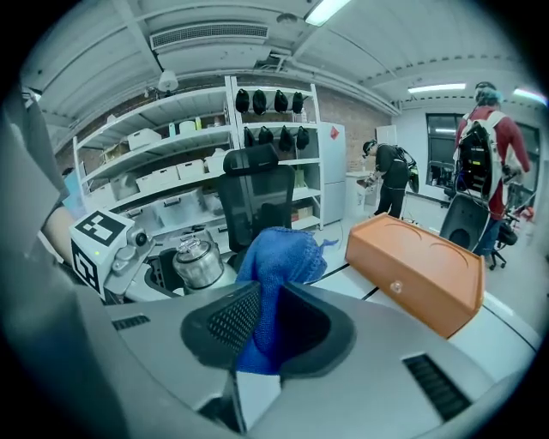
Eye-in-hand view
(1) Find the depth of the spot at pixel (198, 262). Use a full sentence.
Solution: Along the camera's viewing axis, the spot at pixel (198, 262) is 11.7 centimetres out.
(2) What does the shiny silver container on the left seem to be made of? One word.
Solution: metal
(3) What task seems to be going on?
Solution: picking up a blue cloth
(4) How far does the cloth at pixel (279, 266) lie from the point of view of this shot? Use a full sentence.
Solution: Along the camera's viewing axis, the cloth at pixel (279, 266) is 10.0 centimetres out.
(5) Depth of the spot at pixel (380, 232) from the viewer? Use a full sentence.
Solution: Seen from the camera, the spot at pixel (380, 232) lies at a depth of 20.9 centimetres.
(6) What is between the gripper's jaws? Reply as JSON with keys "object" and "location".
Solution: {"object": "blue cloth", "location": "between the gripper's jaws"}
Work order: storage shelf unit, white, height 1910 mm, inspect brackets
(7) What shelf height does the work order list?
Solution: 1910 mm
